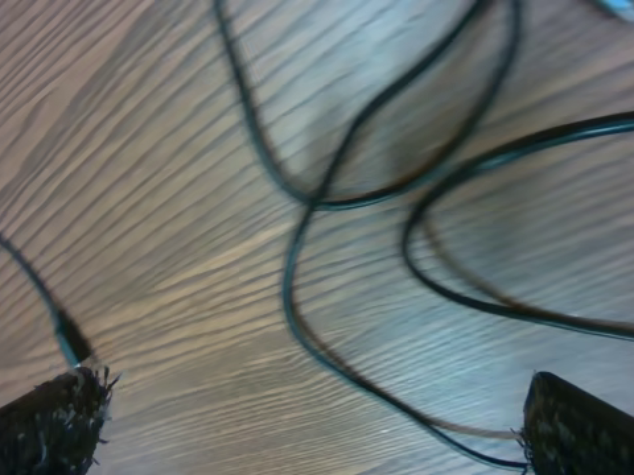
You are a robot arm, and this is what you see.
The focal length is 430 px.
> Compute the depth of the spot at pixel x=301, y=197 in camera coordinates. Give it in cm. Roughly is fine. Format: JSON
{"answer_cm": 21}
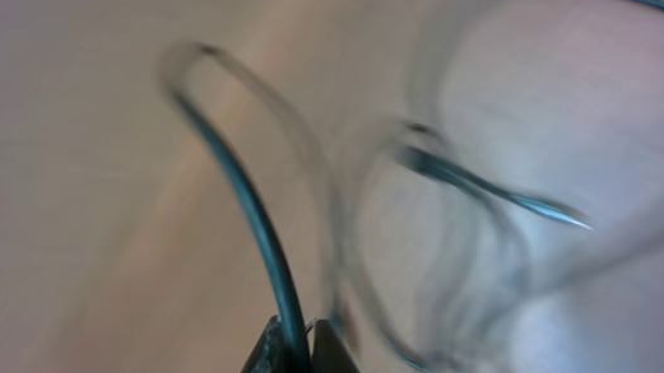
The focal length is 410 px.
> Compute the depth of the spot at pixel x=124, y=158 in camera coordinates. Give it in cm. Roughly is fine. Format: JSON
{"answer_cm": 47}
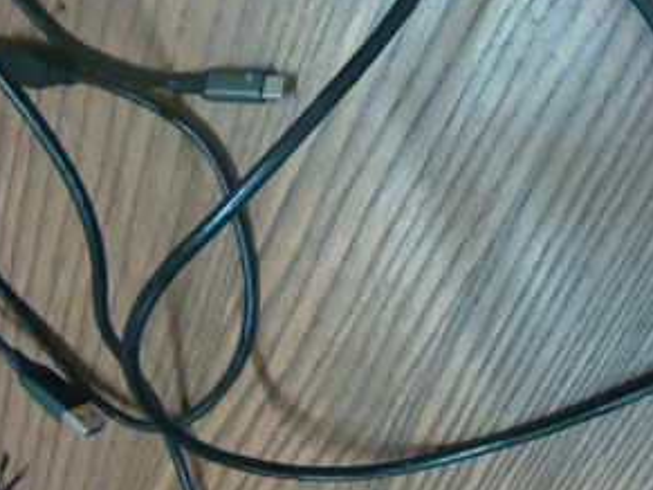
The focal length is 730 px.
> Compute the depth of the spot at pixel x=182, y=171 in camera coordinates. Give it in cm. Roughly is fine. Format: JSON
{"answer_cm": 26}
